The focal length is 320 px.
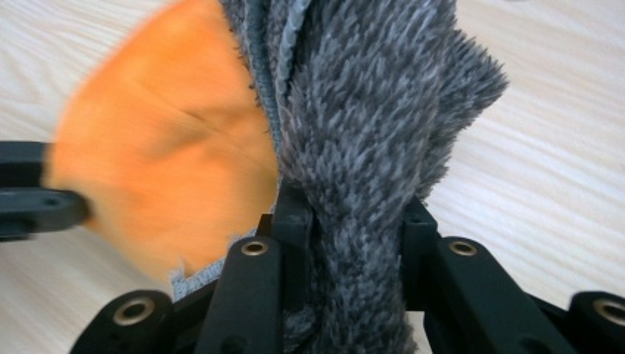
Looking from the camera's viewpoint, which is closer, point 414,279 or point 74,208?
point 414,279

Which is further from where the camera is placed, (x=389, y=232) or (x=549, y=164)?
(x=549, y=164)

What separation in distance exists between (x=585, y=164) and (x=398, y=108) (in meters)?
0.191

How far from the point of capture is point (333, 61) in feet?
0.238

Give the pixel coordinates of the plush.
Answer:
(161, 161)

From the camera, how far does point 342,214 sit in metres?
0.076

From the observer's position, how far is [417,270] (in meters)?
0.078

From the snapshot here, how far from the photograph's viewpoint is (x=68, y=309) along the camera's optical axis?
0.570 feet

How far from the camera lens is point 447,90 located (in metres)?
0.088

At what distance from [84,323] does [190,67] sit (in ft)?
0.515

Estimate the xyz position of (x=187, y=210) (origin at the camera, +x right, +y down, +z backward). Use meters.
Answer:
(-0.042, 0.011, -0.108)

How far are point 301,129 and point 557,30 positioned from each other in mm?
260

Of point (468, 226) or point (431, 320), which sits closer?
point (431, 320)

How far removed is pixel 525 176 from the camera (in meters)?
0.192

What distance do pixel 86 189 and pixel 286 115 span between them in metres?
0.107

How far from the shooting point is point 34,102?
23.1 centimetres

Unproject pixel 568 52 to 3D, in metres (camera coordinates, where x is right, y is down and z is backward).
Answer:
(0.182, -0.088, -0.226)

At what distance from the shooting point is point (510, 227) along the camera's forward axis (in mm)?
180
